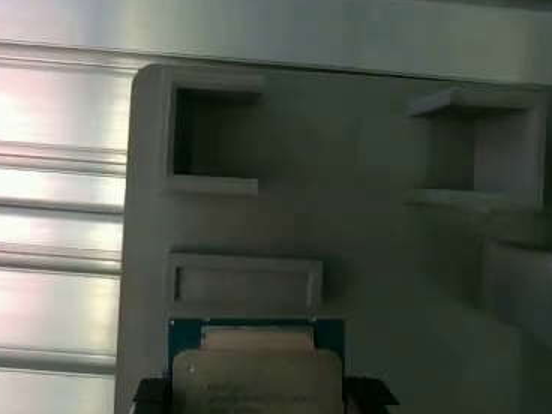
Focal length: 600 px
How far from the camera would you say pixel <252, 92> is? Answer in a sentence. In camera coordinates, pixel <252, 92> has a depth of 7.6 inches.
Checking: how far is pixel <183, 5> from my camera right now? Answer in a sentence. Pixel <183, 5> is at a depth of 8.9 inches.
Would you say pixel <429, 90> sits under 3.7 inches away from the camera? no
How far away does pixel <71, 195> sit from the point where this was shot? Answer in a sentence. The z-distance from the camera to pixel <71, 195> is 8.9 inches.
Let me know whether pixel <213, 296> is farther from the camera than 10 inches. no
How far back from the lens is pixel <129, 257>? Answer in a sentence. The camera is separated from pixel <129, 257> by 8.8 inches.
For this image, is pixel <182, 227> less than 12 inches away from the camera? yes
What's the as-the-crow-flies distance from pixel <129, 257> to pixel <252, 92>? Answer in a sentence. Pixel <252, 92> lies at a distance from pixel <129, 257> of about 3.1 inches.
